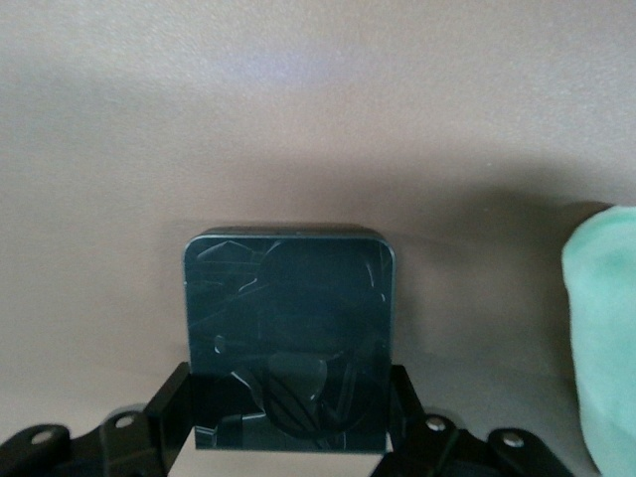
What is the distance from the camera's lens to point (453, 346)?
163mm

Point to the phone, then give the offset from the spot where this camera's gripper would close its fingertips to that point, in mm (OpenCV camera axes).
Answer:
(288, 337), offset (0, -26, -31)

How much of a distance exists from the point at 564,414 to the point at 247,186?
17.0cm

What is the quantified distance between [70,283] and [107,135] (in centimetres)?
6.6

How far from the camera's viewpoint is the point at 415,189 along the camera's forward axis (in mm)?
144

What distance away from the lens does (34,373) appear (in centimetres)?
17.5

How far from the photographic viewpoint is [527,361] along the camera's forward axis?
0.535ft

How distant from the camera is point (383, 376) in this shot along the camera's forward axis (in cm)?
13.4

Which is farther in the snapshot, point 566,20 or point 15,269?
point 15,269

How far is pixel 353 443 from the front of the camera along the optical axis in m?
0.138

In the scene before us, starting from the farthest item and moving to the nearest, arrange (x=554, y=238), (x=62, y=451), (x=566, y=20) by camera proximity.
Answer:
(x=554, y=238) > (x=566, y=20) > (x=62, y=451)

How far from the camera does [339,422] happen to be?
0.449ft

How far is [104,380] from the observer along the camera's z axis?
175 mm

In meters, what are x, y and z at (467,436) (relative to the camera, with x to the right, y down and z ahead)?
(0.042, 0.057, 0.110)

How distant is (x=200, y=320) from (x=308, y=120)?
0.080 m

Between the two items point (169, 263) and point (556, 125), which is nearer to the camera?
point (556, 125)

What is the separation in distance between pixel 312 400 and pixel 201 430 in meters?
0.043

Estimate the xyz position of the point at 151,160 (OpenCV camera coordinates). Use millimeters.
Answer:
(-64, -30, 144)
